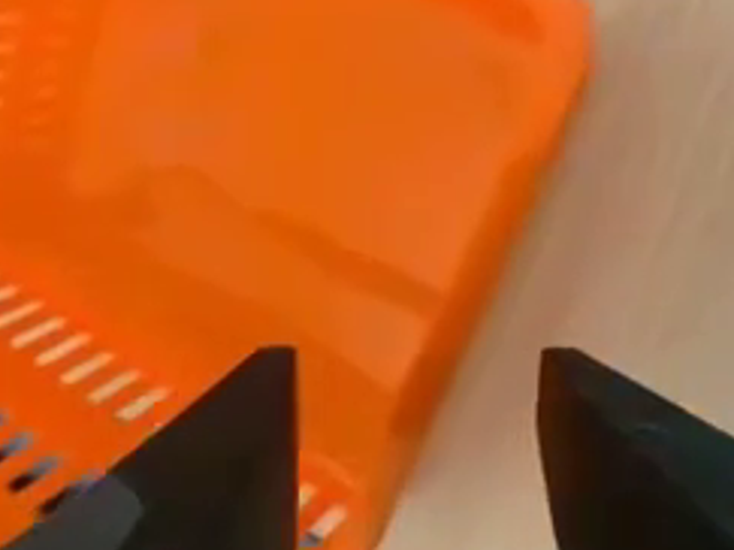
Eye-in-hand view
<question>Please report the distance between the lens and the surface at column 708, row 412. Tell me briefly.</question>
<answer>159 millimeters, roughly.</answer>
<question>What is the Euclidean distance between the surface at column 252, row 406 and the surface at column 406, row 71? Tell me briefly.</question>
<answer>Somewhere around 93 millimeters.</answer>
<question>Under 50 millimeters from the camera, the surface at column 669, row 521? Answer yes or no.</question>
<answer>No.</answer>
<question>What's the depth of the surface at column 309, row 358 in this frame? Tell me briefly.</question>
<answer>Looks like 186 millimeters.</answer>
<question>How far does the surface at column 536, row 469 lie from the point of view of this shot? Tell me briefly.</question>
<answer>Around 173 millimeters.</answer>
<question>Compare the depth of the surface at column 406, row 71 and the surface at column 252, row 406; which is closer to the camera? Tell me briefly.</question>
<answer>Going with the surface at column 252, row 406.</answer>
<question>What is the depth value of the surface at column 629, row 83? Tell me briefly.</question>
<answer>It's 150 millimeters away.</answer>
